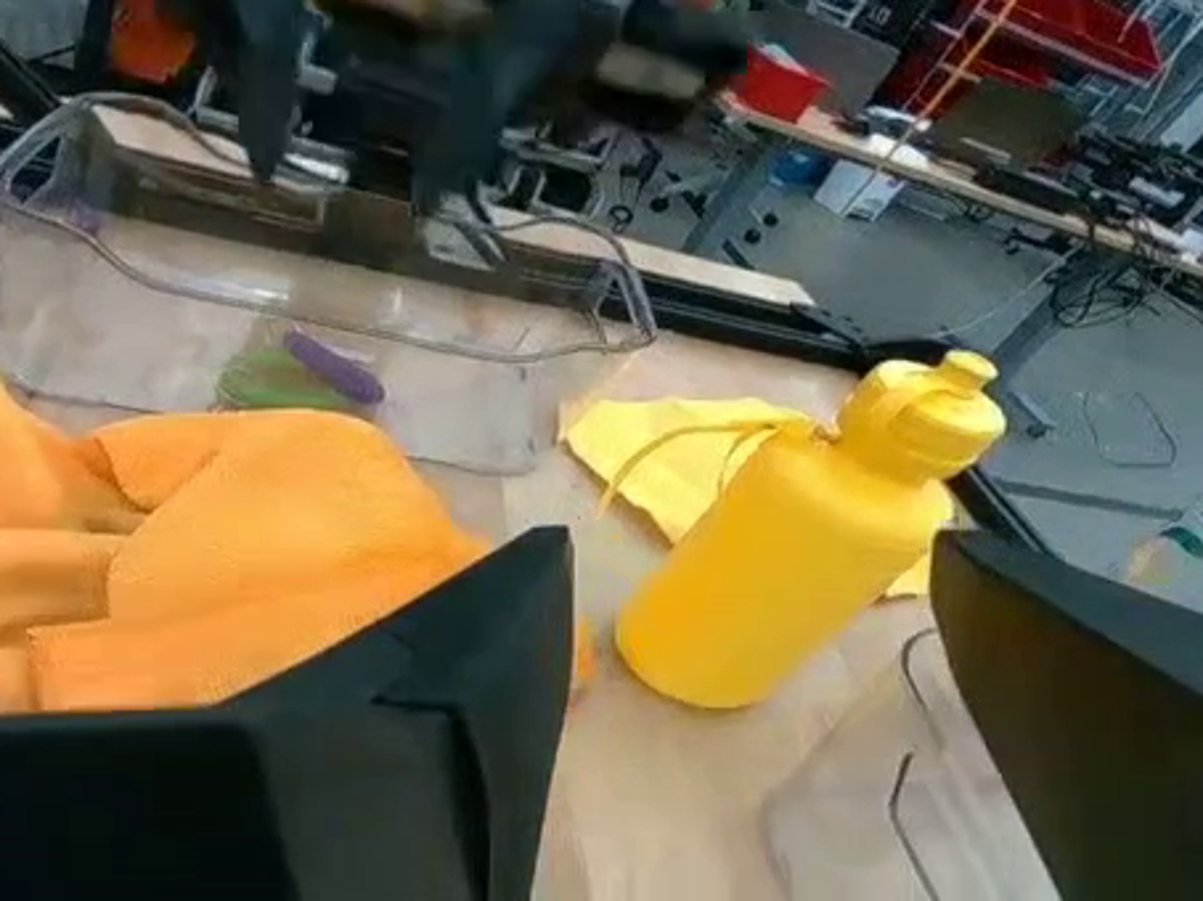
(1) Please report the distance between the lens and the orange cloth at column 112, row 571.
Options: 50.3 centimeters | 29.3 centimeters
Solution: 29.3 centimeters
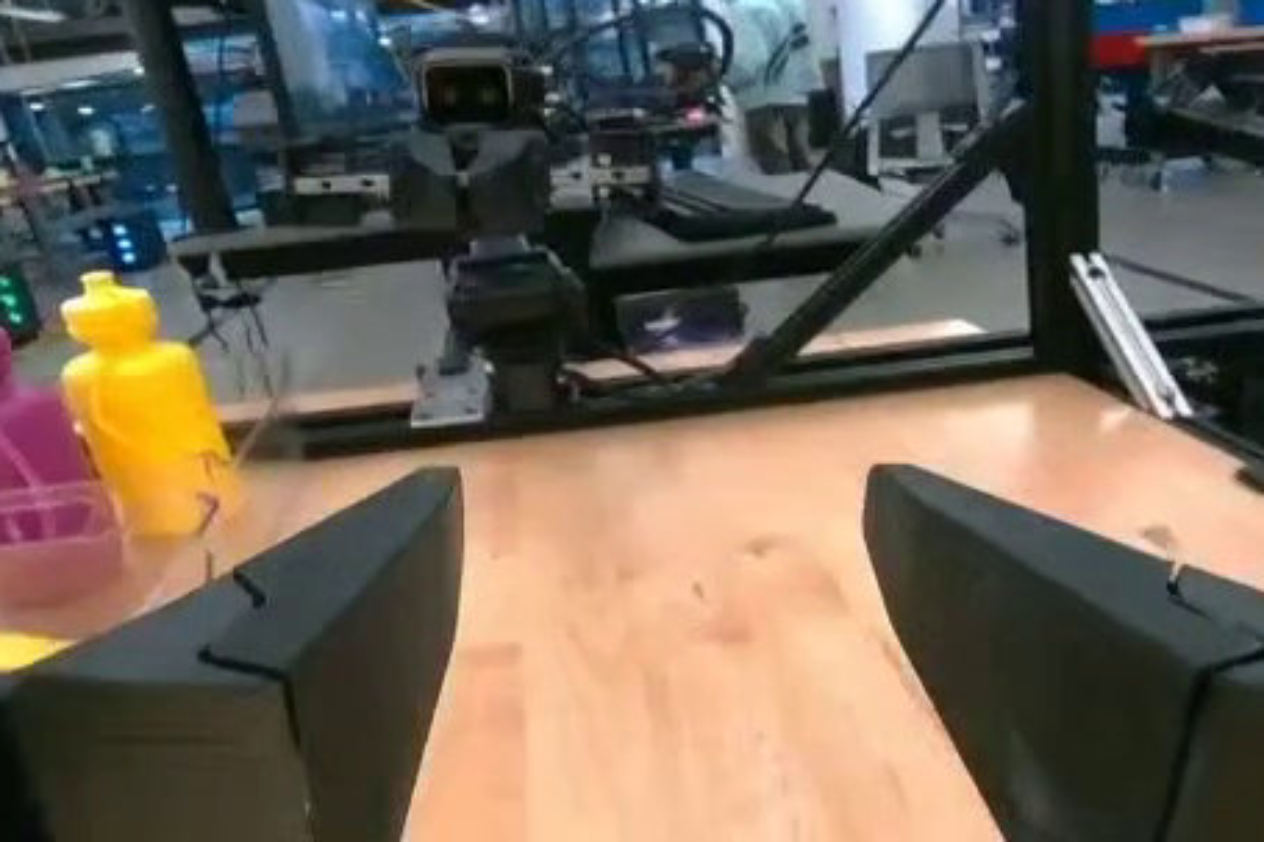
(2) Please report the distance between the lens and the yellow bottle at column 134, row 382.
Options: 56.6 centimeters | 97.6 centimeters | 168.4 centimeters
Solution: 56.6 centimeters
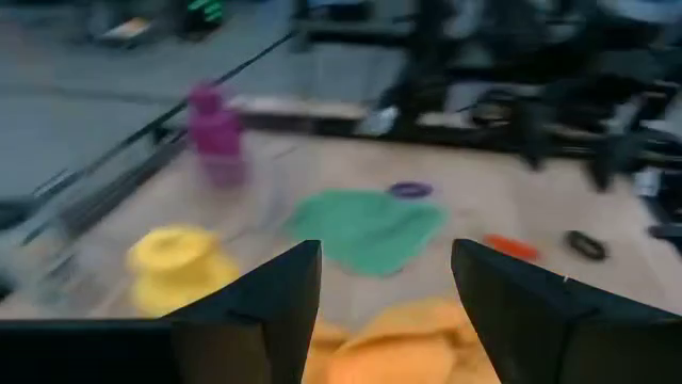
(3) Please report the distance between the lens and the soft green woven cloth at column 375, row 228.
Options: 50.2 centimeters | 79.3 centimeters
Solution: 50.2 centimeters
